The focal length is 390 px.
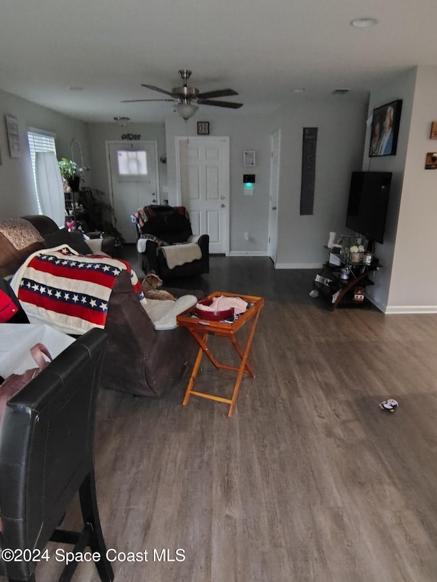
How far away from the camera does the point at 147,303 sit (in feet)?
9.57

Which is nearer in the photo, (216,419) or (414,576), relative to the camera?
(414,576)

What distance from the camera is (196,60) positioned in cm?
321

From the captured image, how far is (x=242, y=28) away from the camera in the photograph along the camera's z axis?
2.52 meters

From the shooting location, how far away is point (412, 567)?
1.51 m

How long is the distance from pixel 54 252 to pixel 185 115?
2174mm

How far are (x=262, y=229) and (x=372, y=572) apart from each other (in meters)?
5.82

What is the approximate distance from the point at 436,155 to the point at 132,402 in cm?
354

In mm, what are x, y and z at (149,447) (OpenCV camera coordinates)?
(-382, 875, 2166)

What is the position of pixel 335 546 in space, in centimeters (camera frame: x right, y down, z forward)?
(48, 105, 160)

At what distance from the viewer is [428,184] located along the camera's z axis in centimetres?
382

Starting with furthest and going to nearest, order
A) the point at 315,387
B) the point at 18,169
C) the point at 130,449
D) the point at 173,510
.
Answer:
the point at 18,169 → the point at 315,387 → the point at 130,449 → the point at 173,510

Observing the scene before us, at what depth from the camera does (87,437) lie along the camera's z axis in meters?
1.29

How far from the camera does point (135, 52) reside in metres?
3.02

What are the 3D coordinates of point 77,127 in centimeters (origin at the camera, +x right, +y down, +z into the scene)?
(-247, -286, 682)

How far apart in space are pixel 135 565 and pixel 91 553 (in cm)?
19

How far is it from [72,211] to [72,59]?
3108 mm

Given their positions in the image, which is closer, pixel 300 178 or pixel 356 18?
pixel 356 18

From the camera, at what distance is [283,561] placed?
1538 millimetres

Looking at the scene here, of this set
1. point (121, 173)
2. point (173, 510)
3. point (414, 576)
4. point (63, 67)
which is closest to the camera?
point (414, 576)

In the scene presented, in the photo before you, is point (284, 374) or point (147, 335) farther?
point (284, 374)

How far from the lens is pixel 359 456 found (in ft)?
6.86

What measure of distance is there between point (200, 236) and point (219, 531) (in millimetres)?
4361
